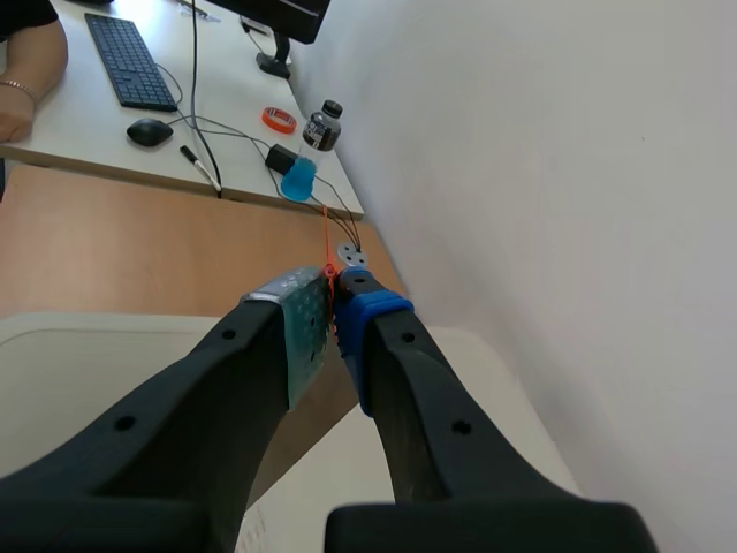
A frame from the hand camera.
The surface at (x=195, y=307) and the surface at (x=361, y=375): which of them is farther from the lens?
Answer:
The surface at (x=195, y=307)
Find the distance between the surface at (x=464, y=305) and the camera. (Unit: millimetres)
Answer:
822 millimetres
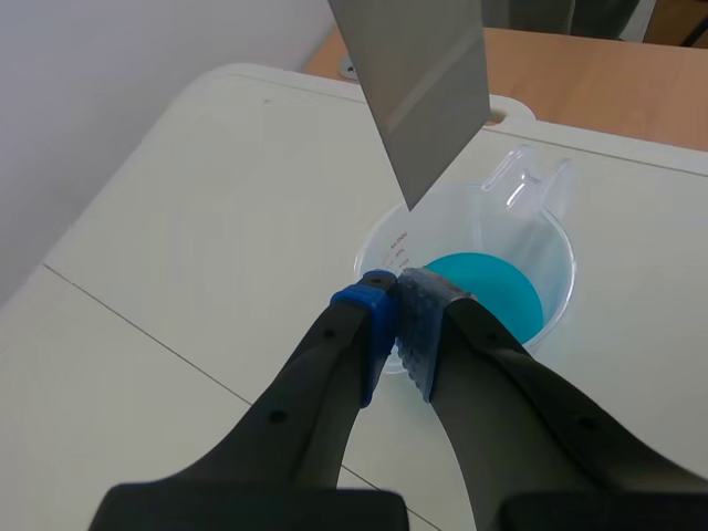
The surface at (x=417, y=404) and the surface at (x=55, y=337): which of them is farther from the lens?
Answer:
The surface at (x=55, y=337)
Find the distance between the surface at (x=110, y=218) and the camera. (Unit: millimetres)
Answer:
414 millimetres
